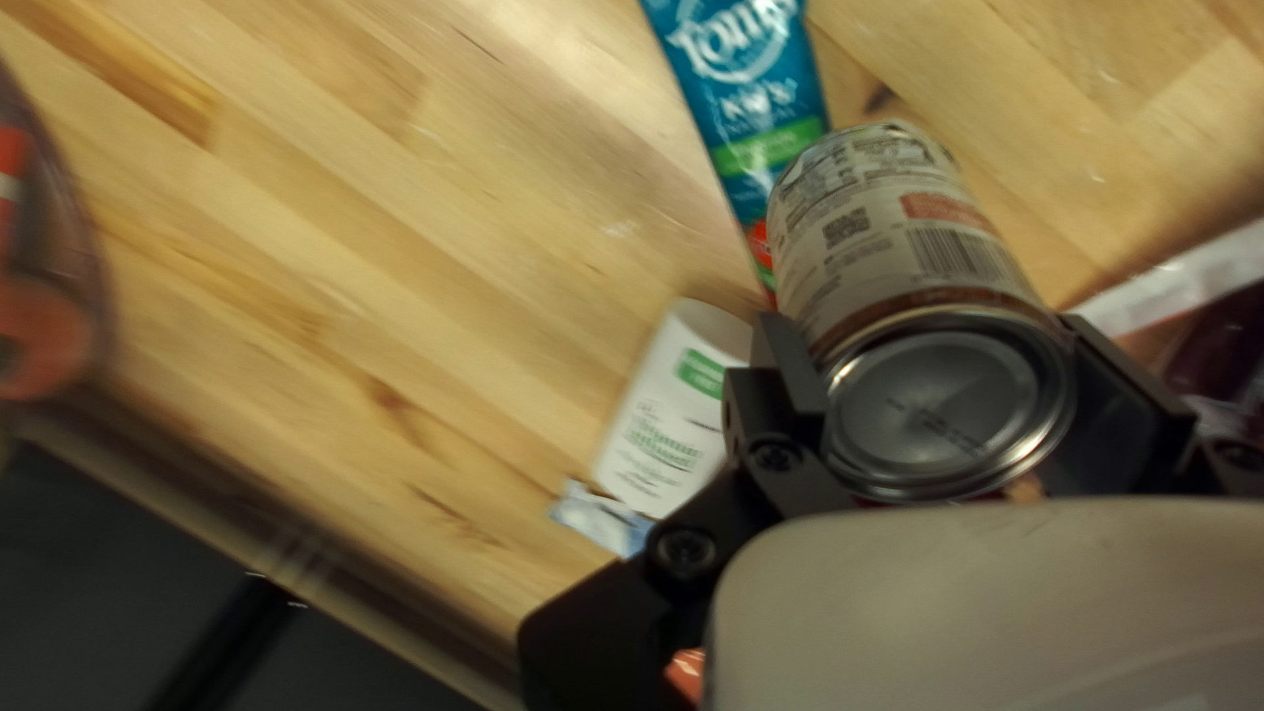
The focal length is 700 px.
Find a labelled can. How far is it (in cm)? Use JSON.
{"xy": [909, 237], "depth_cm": 13.8}
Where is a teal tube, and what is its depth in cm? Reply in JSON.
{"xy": [751, 113], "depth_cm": 23.3}
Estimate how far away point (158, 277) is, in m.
0.395
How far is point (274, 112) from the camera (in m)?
0.310
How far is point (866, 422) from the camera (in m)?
0.131
